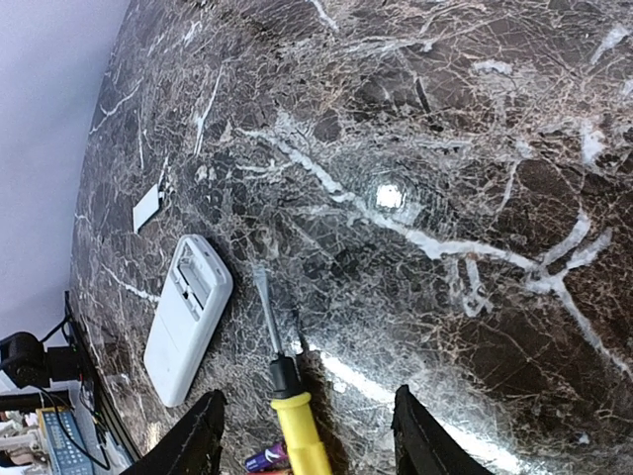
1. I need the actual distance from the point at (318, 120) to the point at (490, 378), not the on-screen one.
5.4in
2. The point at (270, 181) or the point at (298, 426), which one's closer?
The point at (298, 426)
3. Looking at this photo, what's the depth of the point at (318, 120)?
6.3in
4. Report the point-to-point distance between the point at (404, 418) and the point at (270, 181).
5.3in
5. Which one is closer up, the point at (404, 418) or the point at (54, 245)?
The point at (404, 418)
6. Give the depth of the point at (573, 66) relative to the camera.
3.3in
